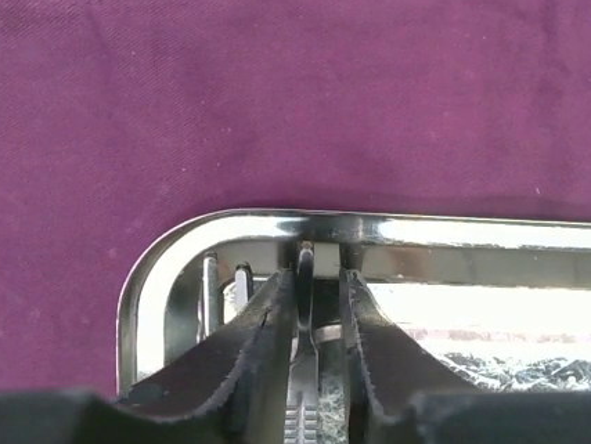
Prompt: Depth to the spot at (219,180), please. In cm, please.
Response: about 14.6 cm

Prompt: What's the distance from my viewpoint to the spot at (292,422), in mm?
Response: about 160 mm

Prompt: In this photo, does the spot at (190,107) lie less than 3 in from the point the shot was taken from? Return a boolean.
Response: false

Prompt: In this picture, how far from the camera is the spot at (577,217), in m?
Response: about 0.143 m

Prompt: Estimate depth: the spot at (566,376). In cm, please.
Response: about 15.3 cm

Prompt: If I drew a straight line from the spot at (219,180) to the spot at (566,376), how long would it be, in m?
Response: about 0.115 m

